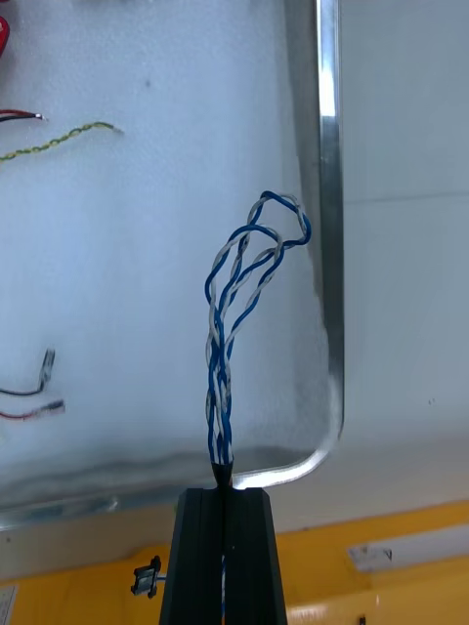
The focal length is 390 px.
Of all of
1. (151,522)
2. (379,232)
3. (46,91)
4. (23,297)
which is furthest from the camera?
(151,522)

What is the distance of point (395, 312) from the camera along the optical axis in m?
0.248

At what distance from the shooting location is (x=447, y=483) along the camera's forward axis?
0.948 feet

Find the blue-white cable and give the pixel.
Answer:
(239, 294)

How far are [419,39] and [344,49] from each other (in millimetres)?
44

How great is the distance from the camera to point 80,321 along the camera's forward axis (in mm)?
215

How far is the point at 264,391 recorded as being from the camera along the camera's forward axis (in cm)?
24.0

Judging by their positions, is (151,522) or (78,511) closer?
(78,511)

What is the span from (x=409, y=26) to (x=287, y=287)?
0.156m

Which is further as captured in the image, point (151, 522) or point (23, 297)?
point (151, 522)

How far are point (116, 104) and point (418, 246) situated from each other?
7.56 inches

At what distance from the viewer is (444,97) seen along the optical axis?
219 millimetres

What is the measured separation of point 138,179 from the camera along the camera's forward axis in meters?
0.203

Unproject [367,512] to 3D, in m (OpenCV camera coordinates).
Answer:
(0.106, 0.149, 0.285)

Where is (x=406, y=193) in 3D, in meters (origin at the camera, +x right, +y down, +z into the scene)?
(0.108, -0.071, 0.229)

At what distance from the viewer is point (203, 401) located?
23.7 centimetres

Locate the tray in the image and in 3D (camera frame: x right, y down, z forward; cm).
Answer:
[330, 243], at (5.5, -3.6, 20.4)

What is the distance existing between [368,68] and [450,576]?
0.981 feet

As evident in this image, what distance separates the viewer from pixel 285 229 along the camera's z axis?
22.0 centimetres
